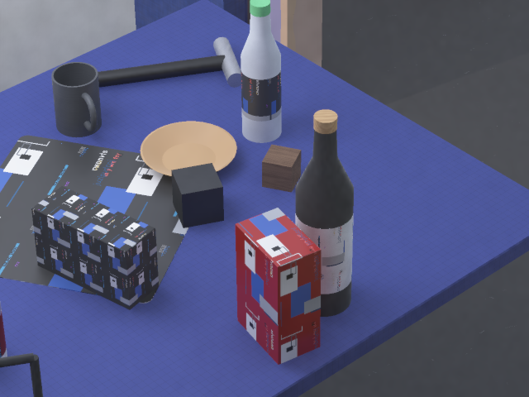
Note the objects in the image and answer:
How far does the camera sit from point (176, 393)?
2.315 m

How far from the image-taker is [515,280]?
368.6 cm

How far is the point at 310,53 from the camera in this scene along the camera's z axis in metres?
3.997

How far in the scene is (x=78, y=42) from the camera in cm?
324.5

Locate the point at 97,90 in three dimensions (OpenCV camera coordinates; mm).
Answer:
(-254, -164, 2745)

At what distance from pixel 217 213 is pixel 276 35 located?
1413 mm

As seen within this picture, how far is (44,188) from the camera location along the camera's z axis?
2.662 meters

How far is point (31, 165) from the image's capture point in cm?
271.0

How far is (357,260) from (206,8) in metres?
0.713

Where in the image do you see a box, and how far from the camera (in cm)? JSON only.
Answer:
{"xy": [96, 247], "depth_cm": 241.6}

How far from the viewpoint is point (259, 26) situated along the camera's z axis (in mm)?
2644

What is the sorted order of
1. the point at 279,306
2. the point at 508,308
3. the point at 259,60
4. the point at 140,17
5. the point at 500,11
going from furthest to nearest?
1. the point at 500,11
2. the point at 140,17
3. the point at 508,308
4. the point at 259,60
5. the point at 279,306

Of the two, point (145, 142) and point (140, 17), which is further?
point (140, 17)

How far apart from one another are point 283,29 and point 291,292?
1694mm

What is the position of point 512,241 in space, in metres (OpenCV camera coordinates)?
(0.351, 0.060, 2.556)

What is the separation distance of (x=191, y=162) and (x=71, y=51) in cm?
62.4

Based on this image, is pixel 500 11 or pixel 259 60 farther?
pixel 500 11

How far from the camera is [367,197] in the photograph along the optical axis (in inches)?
103.97
